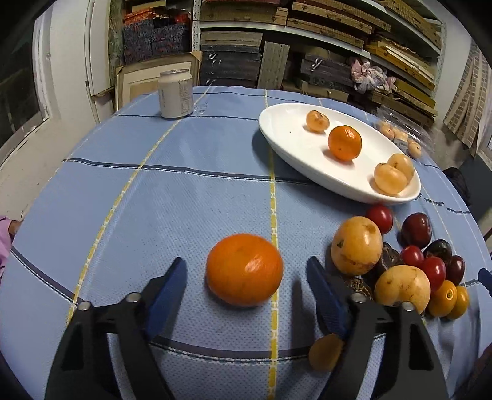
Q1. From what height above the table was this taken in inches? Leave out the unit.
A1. 5.1

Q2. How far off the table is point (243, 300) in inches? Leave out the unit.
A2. 0.9

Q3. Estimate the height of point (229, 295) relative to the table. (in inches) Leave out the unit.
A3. 1.0

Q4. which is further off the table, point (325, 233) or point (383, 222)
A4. point (383, 222)

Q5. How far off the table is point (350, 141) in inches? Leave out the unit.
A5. 1.6

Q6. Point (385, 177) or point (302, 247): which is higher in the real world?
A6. point (385, 177)

